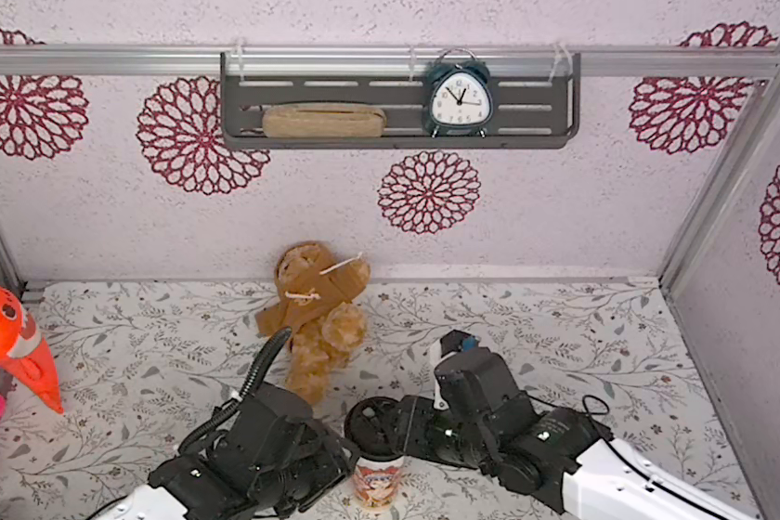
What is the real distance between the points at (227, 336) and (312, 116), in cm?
41.3
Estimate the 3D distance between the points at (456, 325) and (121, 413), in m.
0.574
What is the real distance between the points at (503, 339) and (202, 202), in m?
0.555
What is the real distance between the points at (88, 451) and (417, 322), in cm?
57.2
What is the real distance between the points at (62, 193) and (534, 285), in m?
0.828
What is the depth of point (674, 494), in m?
0.519
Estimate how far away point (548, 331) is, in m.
1.179
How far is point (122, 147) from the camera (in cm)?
107.1
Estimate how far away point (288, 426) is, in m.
0.631
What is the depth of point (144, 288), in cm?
123.9
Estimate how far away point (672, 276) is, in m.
1.247
